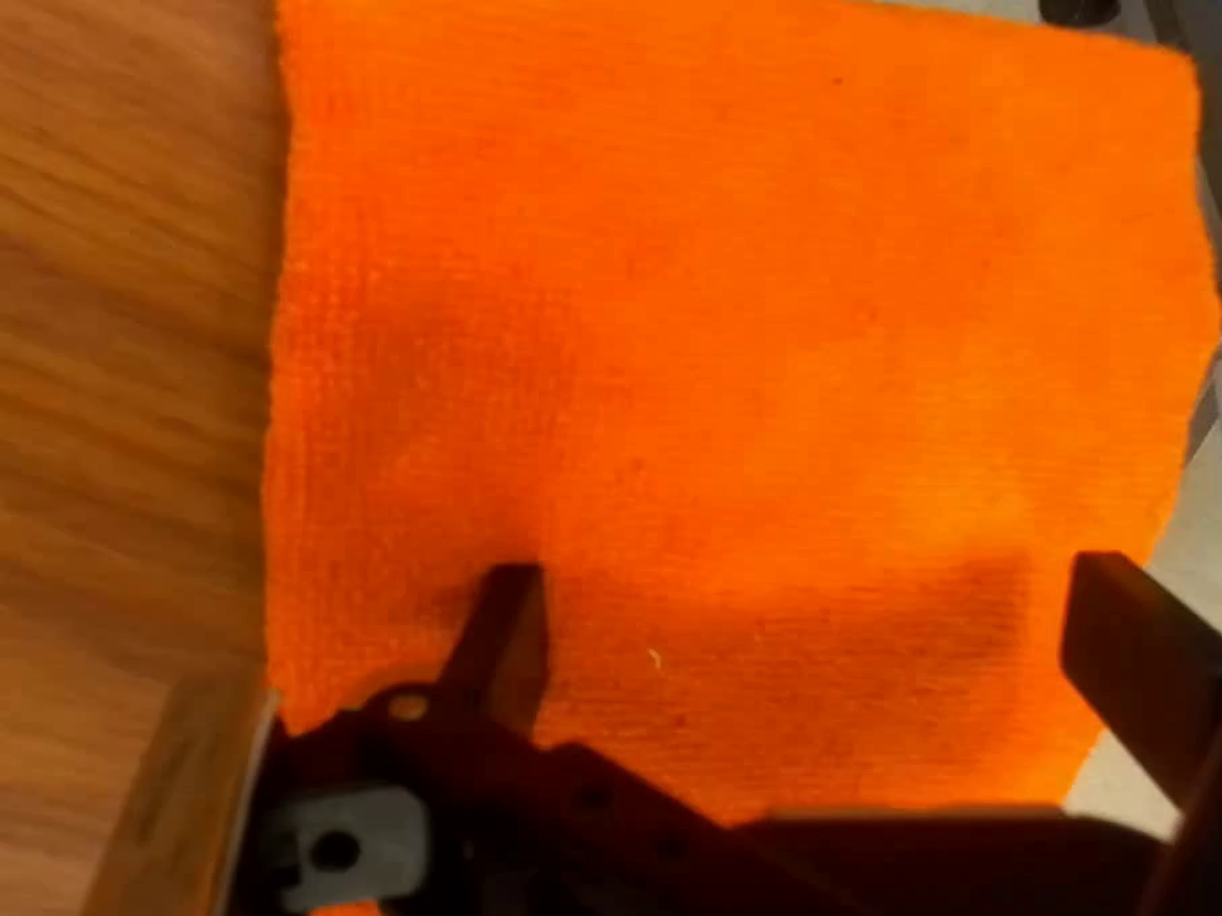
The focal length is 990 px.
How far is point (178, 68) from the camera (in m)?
0.144
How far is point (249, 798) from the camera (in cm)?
9.7
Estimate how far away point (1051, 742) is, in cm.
18.6
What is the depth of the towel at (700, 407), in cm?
17.4
